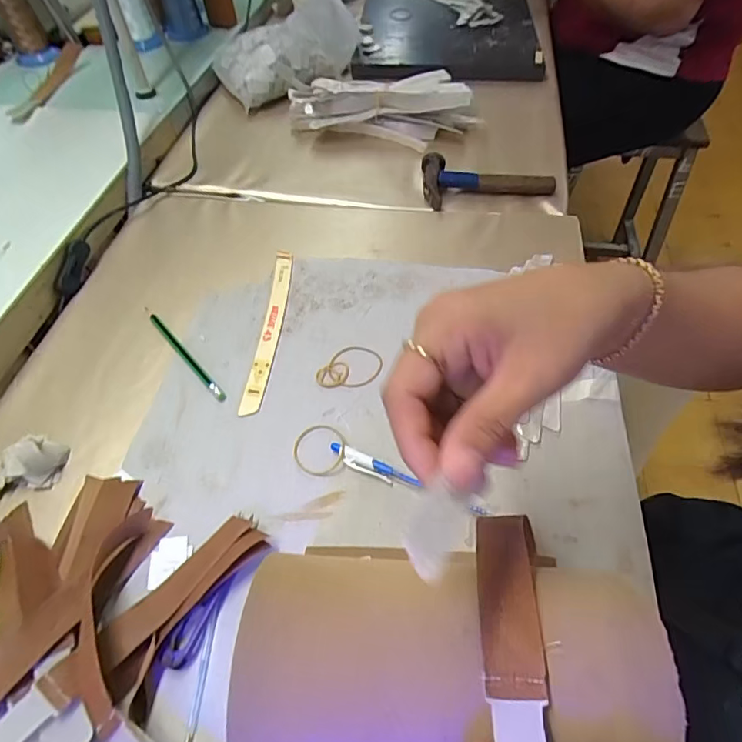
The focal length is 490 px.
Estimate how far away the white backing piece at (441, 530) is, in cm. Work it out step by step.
Edges: (462, 494), (418, 576)
Physical size across the line of sight: about 3.3 cm
Size in pixels = sqrt((462 - 418)^2 + (576 - 494)^2) = 93 px
Distance from the camera = focal length * physical size / size in pixels = 490 * 3.3 / 93 = 17.4 cm
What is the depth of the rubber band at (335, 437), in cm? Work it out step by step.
Edges: (319, 424), (319, 477)
Physical size across the line of sight: about 4.3 cm
Size in pixels = 477 - 424 = 53 px
Distance from the camera = focal length * physical size / size in pixels = 490 * 4.3 / 53 = 39.8 cm
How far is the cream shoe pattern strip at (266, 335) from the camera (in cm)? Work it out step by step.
Edges: (288, 253), (248, 416)
Physical size across the line of sight: about 16.4 cm
Size in pixels = sqrt((288 - 248)^2 + (416 - 253)^2) = 168 px
Distance from the camera = focal length * physical size / size in pixels = 490 * 16.4 / 168 = 47.8 cm
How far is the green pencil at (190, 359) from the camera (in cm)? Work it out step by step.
Edges: (149, 313), (224, 401)
Physical size across the line of sight: about 10.8 cm
Size in pixels = sqrt((224 - 149)^2 + (401 - 313)^2) = 116 px
Distance from the camera = focal length * physical size / size in pixels = 490 * 10.8 / 116 = 45.6 cm
